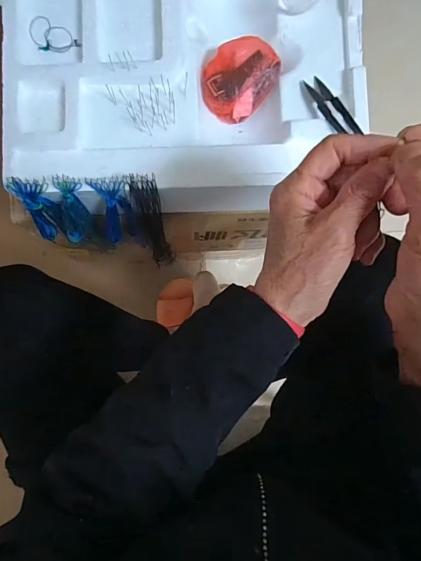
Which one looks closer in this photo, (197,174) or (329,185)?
(329,185)

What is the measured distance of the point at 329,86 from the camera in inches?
16.48

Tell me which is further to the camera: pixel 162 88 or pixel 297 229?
pixel 162 88

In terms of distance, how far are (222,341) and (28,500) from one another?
0.171 meters

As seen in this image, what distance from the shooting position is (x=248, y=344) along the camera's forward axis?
0.779 feet

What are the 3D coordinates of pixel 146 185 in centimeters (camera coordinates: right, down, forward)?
(-6.9, -10.0, 38.5)

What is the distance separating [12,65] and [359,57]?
381mm

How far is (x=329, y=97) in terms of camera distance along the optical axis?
16.27 inches

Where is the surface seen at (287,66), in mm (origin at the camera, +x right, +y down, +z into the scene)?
(86, -241, 428)

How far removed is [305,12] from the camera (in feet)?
1.407

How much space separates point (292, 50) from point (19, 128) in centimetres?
31.6

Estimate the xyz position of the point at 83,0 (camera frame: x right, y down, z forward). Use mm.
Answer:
(-142, -309, 409)

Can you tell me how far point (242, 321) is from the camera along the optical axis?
0.775 ft

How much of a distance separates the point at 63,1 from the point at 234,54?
0.210 meters

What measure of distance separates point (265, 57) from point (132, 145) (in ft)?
0.566

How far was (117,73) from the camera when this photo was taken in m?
0.398

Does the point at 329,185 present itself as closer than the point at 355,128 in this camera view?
Yes

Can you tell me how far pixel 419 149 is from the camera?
208 millimetres

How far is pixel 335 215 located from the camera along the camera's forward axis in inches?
8.68

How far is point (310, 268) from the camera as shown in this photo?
224 millimetres

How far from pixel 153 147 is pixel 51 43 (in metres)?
0.168
